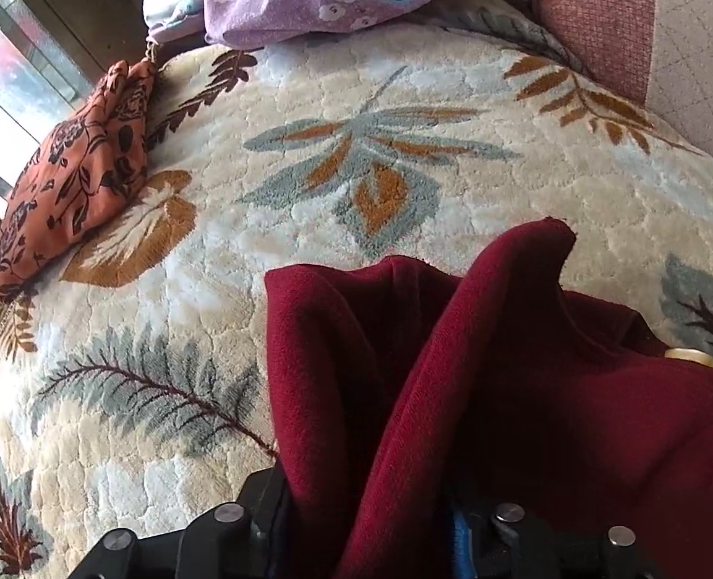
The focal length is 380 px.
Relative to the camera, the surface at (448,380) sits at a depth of 3.4in.
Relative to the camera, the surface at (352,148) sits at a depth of 8.9in.
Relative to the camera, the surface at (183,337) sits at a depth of 7.7in.
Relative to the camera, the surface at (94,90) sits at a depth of 13.3in.
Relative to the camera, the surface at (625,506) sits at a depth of 3.7in.
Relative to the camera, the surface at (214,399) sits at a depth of 6.8in.
